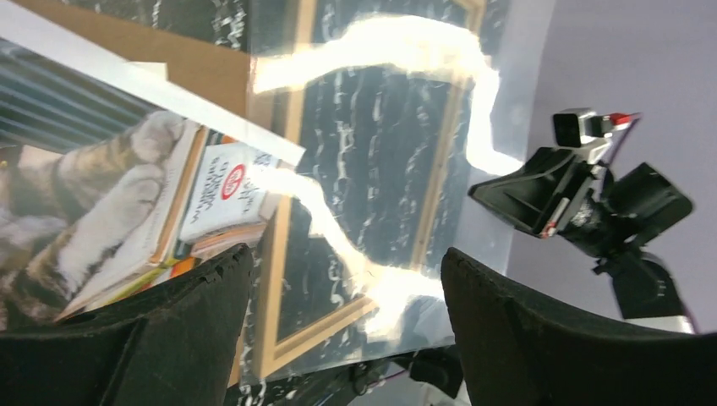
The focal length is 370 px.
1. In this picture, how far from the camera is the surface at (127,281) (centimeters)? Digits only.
24.0
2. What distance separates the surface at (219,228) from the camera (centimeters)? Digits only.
28.6
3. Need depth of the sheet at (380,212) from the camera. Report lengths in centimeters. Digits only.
48.3
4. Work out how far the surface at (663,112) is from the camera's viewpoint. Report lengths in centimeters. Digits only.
55.6
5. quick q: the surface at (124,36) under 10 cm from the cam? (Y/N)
N
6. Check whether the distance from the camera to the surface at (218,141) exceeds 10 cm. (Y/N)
Y
